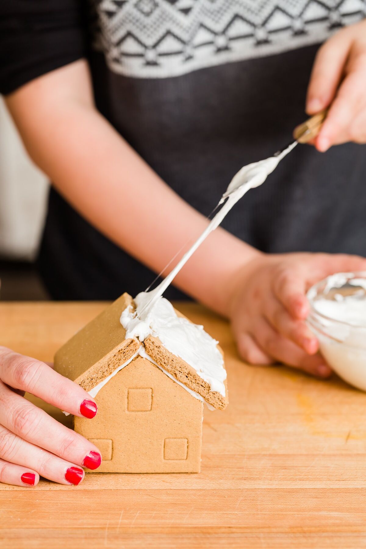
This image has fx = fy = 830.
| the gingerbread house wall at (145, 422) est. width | 8.2 cm |
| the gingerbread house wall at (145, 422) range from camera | 57.6 cm |
